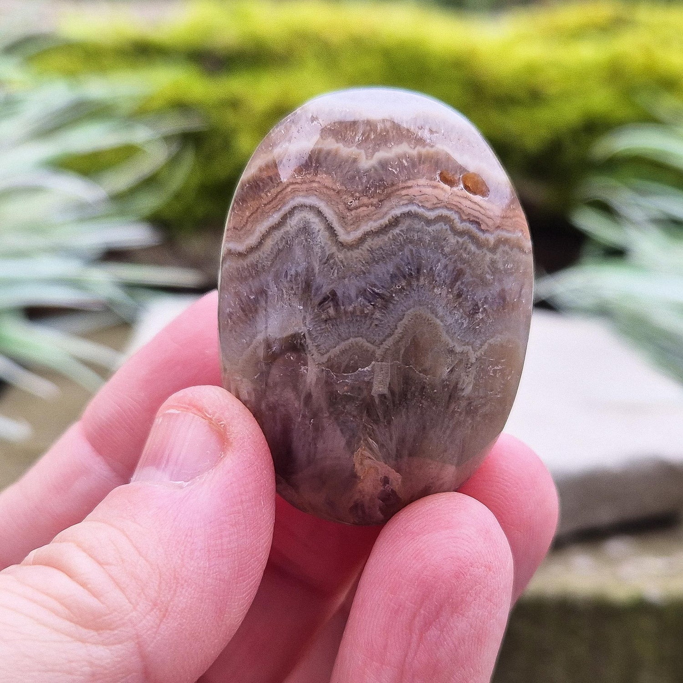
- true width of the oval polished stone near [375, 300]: 1.6 inches
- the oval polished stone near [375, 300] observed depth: 5.7 inches
